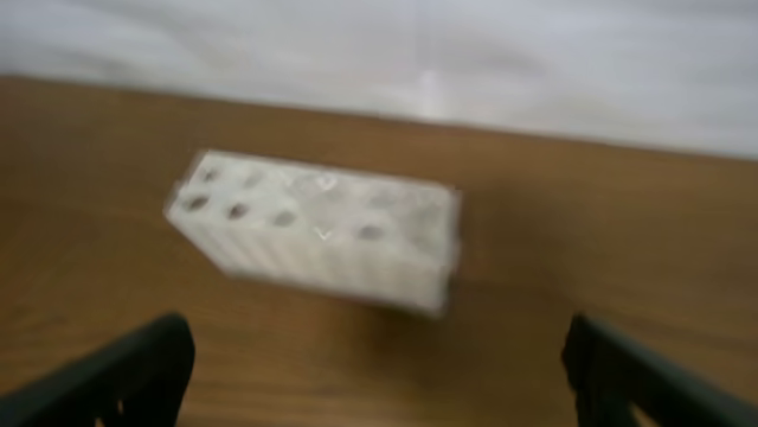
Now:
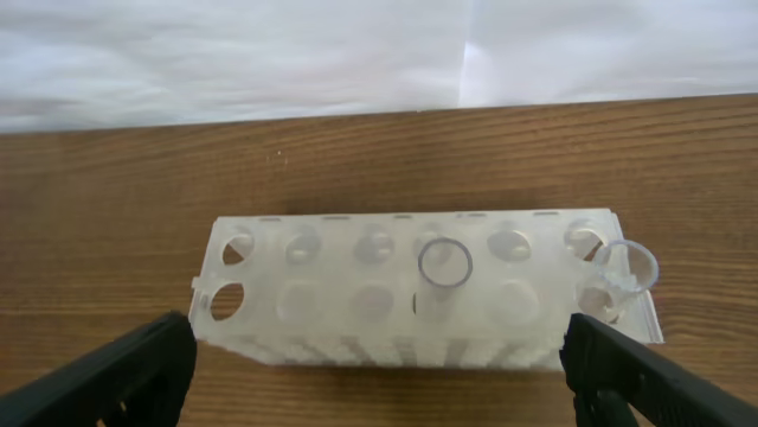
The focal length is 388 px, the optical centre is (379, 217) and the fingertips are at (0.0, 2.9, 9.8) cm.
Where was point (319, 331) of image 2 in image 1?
[246, 230]
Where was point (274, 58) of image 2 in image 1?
[282, 58]
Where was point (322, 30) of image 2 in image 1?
[317, 43]
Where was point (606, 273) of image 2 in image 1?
[432, 228]
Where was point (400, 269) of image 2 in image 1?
[305, 201]
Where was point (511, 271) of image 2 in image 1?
[374, 215]
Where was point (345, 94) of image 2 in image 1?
[332, 94]
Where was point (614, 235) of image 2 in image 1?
[447, 208]
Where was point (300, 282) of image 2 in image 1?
[243, 199]
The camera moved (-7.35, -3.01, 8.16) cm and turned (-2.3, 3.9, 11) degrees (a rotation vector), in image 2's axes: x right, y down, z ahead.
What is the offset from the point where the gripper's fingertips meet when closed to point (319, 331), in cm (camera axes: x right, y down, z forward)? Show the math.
Same point in image 1: (246, 230)
Lens distortion: small
Corrected for the turn = (246, 230) rotated by (2.3, -3.9, -11) degrees = (220, 243)
Parallax in x = 220 − 319 = -99 px
Pixels from centre = 220 − 379 = -159 px
Depth = (focal length × move right − pixels from centre × move ahead) / parallax = (388 × (-7.35) − (-159) × 8.16) / (-99) = (-2851.8 − (-1297.44)) / (-99) = -1554.36 / (-99) = 15.7 cm
Right of the camera = (x − centre x) × depth / focal length = (319 − 379) × 15.7 / 388 = -2.4 cm
Down from the camera = (y − centre y) × depth / focal length = (331 − 217) × 15.7 / 388 = 4.6 cm
From the fingertips = (right, down, depth) − fingertips = (-2.4, 4.6, 15.7) − (0.0, 2.9, 9.8) = (-2.4, 1.7, 5.9) cm
Between the fingers? no
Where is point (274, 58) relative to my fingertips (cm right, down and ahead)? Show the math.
Same point in image 1: (282, 58)
Lens distortion: small
Corrected for the turn = (282, 58) rotated by (2.3, -3.9, -11) degrees = (220, 61)
Parallax in x = 220 − 274 = -54 px
Pixels from centre = 220 − 379 = -159 px
Depth = (focal length × move right − pixels from centre × move ahead) / parallax = (388 × (-7.35) − (-159) × 8.16) / (-54) = (-2851.8 − (-1297.44)) / (-54) = -1554.36 / (-54) = 28.8 cm
Right of the camera = (x − centre x) × depth / focal length = (274 − 379) × 28.8 / 388 = -7.8 cm
Down from the camera = (y − centre y) × depth / focal length = (58 − 217) × 28.8 / 388 = -11.8 cm
From the fingertips = (right, down, depth) − fingertips = (-7.8, -11.8, 28.8) − (0.0, 2.9, 9.8) = (-7.8, -14.7, 19.0) cm
Between the fingers? no
